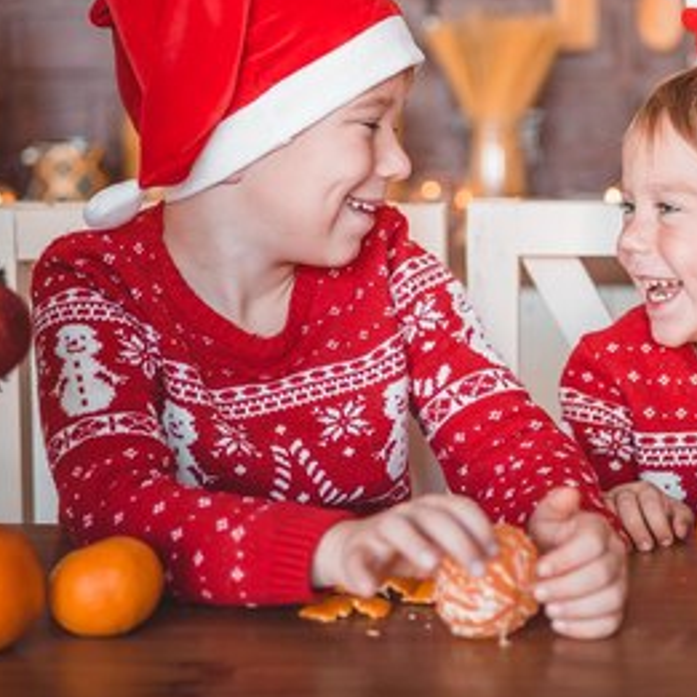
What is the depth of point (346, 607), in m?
0.887
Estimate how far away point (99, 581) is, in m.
0.846
